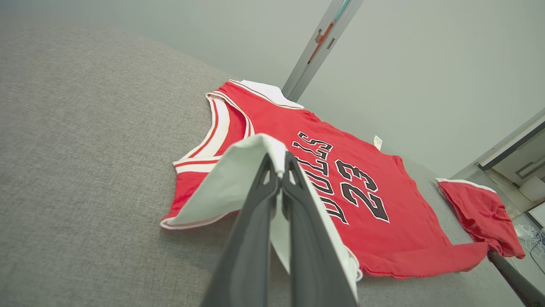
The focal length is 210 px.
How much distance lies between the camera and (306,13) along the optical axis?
2.004 ft

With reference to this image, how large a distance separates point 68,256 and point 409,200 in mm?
447

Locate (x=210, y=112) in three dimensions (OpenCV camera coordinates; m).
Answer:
(-0.083, -0.044, 0.277)

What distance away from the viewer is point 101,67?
245mm

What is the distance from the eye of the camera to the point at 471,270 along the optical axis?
12.40 inches

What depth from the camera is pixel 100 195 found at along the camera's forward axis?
0.494 ft

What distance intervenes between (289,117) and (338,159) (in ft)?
0.361

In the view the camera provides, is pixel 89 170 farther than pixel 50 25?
No

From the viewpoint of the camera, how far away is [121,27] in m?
0.353

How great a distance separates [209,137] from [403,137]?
3.036 ft

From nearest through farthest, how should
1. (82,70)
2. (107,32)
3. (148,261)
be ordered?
1. (148,261)
2. (82,70)
3. (107,32)

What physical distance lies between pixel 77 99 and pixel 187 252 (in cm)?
18.7

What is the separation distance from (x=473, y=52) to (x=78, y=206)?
105.7 cm

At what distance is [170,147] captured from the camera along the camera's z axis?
207 mm

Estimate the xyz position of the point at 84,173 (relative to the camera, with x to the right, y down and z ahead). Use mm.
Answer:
(-147, 22, 155)

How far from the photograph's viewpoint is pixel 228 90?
0.336 meters

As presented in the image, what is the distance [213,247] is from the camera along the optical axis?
163 mm

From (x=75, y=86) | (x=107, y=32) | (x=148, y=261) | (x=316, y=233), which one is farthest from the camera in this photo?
(x=107, y=32)

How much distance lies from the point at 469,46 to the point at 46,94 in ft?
3.449

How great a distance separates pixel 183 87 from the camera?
29.1 centimetres

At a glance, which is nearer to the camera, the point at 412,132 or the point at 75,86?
the point at 75,86

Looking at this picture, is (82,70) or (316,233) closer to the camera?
(316,233)

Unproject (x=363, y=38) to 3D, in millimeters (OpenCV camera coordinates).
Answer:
(291, -343, 655)
